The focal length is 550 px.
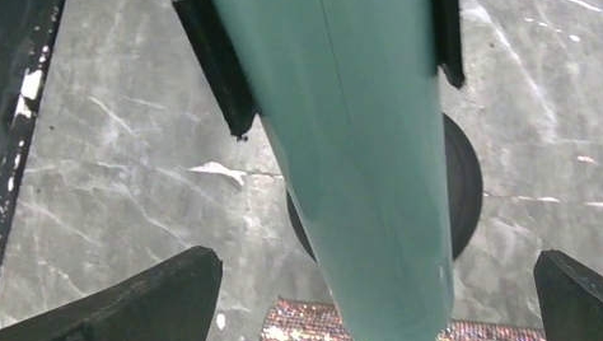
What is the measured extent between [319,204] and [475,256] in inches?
8.33

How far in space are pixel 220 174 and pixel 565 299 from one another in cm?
24.5

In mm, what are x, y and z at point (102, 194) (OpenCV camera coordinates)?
(-115, 14, 347)

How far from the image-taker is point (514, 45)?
1.047 ft

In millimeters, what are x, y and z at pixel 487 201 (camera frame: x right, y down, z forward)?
(105, 17, 299)

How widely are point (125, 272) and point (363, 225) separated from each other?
0.253 metres

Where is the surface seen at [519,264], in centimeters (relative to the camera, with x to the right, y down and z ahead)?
(12.0, 5.1, 28.8)

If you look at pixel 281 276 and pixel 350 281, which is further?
pixel 281 276

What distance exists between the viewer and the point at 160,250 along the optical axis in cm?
33.1

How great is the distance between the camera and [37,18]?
38.6cm

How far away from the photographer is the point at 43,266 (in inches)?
13.49

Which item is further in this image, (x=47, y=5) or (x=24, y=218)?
(x=47, y=5)

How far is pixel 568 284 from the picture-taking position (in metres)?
0.114

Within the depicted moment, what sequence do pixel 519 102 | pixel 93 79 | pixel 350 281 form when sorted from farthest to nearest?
pixel 93 79 → pixel 519 102 → pixel 350 281

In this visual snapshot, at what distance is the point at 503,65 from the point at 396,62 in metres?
0.259

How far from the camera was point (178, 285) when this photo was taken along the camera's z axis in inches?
5.15

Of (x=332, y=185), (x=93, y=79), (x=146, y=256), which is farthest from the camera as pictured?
(x=93, y=79)

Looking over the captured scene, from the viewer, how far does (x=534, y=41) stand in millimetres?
317

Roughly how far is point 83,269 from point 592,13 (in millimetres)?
336

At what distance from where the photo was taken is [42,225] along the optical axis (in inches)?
13.76

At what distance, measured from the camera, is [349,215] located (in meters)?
0.107

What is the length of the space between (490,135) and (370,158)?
23.5 cm
